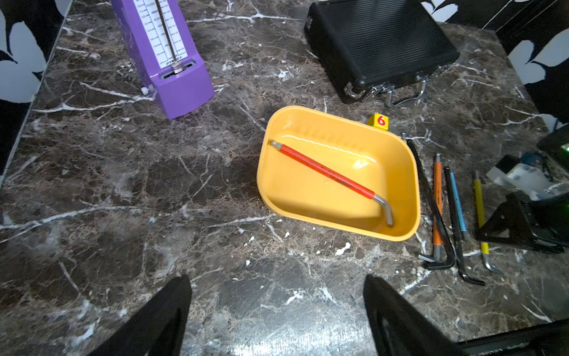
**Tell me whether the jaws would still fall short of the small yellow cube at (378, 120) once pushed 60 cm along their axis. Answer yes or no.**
no

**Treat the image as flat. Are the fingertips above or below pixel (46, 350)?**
above

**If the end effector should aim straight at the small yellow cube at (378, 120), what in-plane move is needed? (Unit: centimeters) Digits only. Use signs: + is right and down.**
18.4, -0.2

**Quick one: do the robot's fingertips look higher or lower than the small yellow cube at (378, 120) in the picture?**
lower

